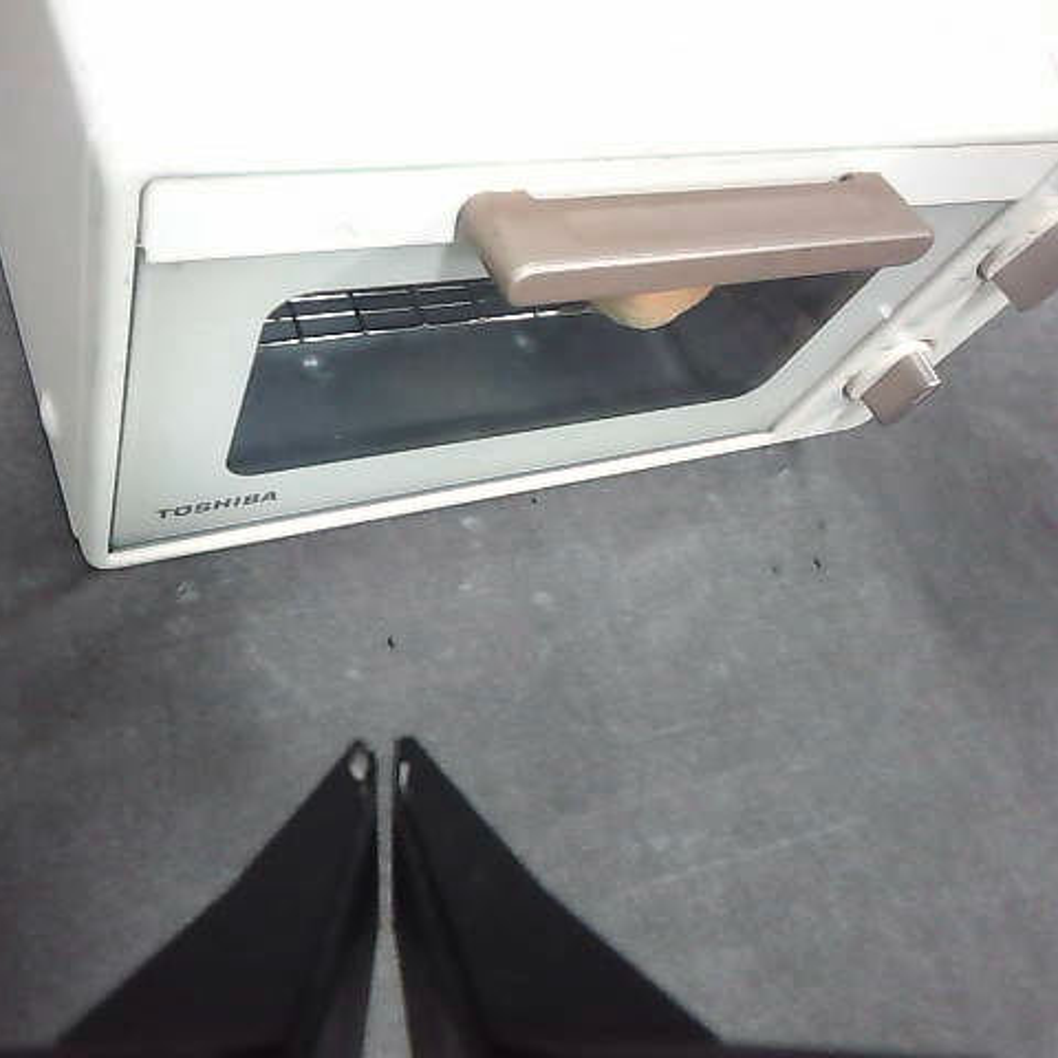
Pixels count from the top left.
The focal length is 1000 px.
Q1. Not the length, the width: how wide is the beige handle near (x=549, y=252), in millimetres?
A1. around 23 millimetres

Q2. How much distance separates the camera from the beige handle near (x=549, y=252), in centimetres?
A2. around 22.3 centimetres

